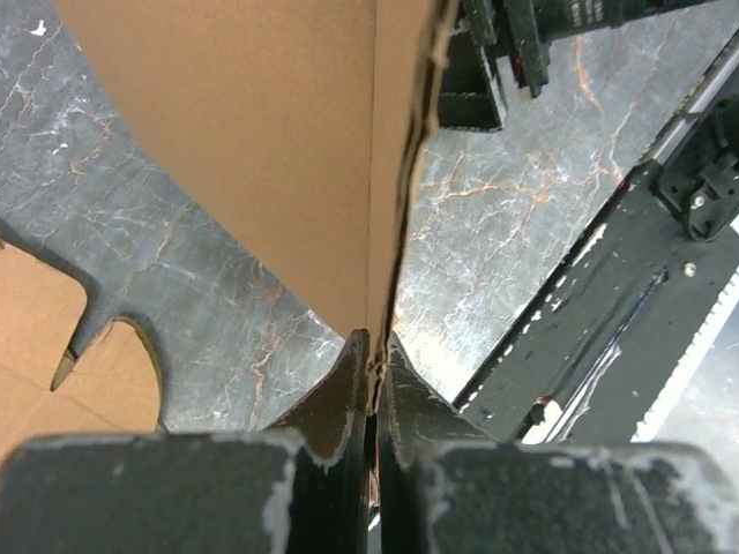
point column 230, row 305 camera depth:
30.8cm.
point column 588, row 372 distance from viewpoint:
35.3cm.
d(point column 341, row 421, point column 230, row 305):
24.1cm.
deeper object, point column 111, row 105 vs point column 341, row 421:
Point column 111, row 105.
